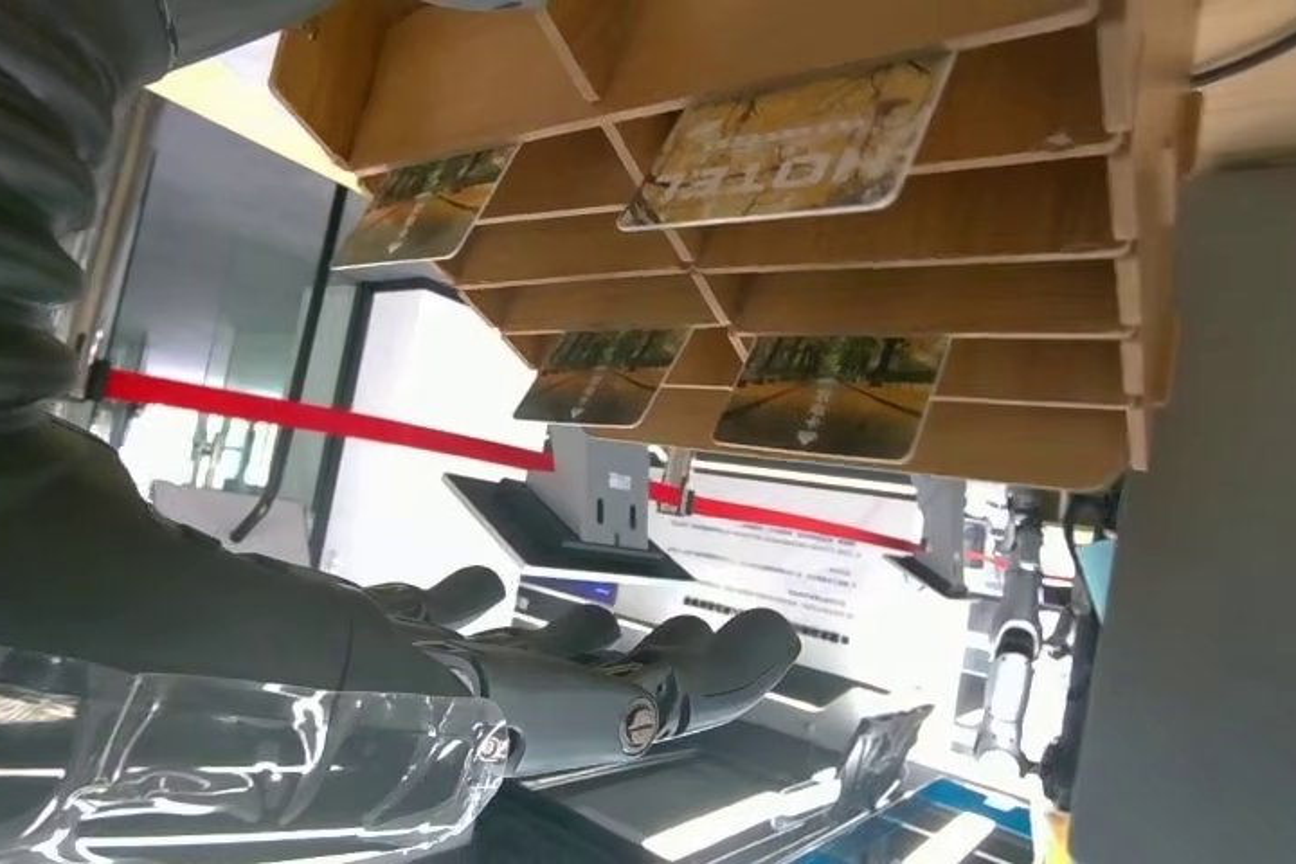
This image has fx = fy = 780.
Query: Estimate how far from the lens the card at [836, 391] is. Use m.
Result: I'd estimate 0.205 metres.
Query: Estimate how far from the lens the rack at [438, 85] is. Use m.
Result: I'd estimate 0.214 metres.
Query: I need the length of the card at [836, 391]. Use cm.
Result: I'd guess 5.3 centimetres.
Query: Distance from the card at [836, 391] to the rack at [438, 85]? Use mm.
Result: Looks like 137 millimetres.
